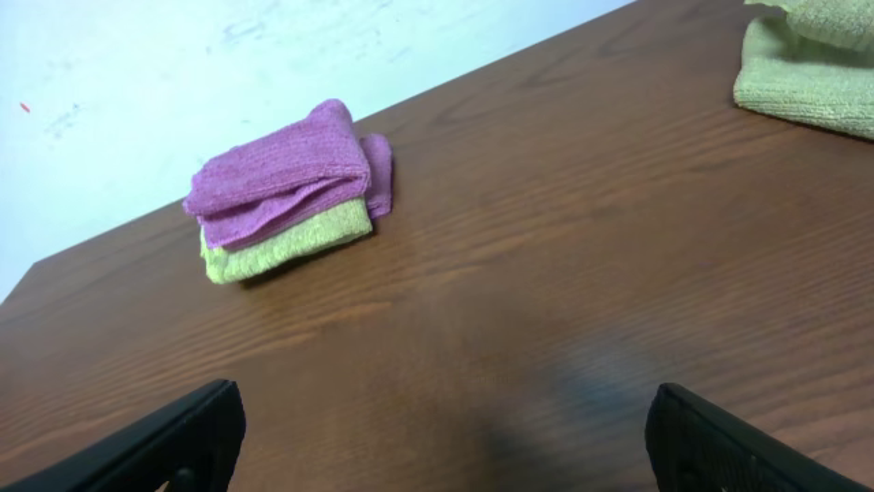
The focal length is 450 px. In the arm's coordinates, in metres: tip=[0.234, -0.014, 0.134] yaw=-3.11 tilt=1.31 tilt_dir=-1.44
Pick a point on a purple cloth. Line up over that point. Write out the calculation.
Purple cloth: at (290, 175)
Going straight down, the gripper lands: below the image
Error right in the image ≈ -0.149 m
Error up in the image ≈ 0.253 m
Image right, in the arm's axes = (cos(yaw), sin(yaw)) = (cos(-3.11), sin(-3.11)) = (-1.000, -0.032)
Image up, in the arm's axes = (-sin(yaw), cos(yaw)) = (0.032, -1.000)
Move = error right × image right + error up × image up = -0.149 × (-1.000, -0.032) + 0.253 × (0.032, -1.000) = (0.157, -0.248) m
Target = tip + move = (0.234, -0.014) + (0.157, -0.248) = (0.391, -0.262) m
Distance to move = √(0.157² + (-0.248)²) = 0.294 m
Lined up to begin with (within 0.02 m)? 0.294 ≥ 0.02, so no
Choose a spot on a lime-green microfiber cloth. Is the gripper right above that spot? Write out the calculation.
Lime-green microfiber cloth: at (335, 226)
Going straight down, the gripper lands: below the image
Error right in the image ≈ -0.133 m
Error up in the image ≈ 0.242 m
Image right, in the arm's axes = (cos(yaw), sin(yaw)) = (cos(-3.11), sin(-3.11)) = (-1.000, -0.032)
Image up, in the arm's axes = (-sin(yaw), cos(yaw)) = (0.032, -1.000)
Move = error right × image right + error up × image up = -0.133 × (-1.000, -0.032) + 0.242 × (0.032, -1.000) = (0.141, -0.238) m
Target = tip + move = (0.234, -0.014) + (0.141, -0.238) = (0.375, -0.252) m
Distance to move = √(0.141² + (-0.238)²) = 0.277 m
Lined up (within 0.02 m)? 0.277 ≥ 0.02, so no
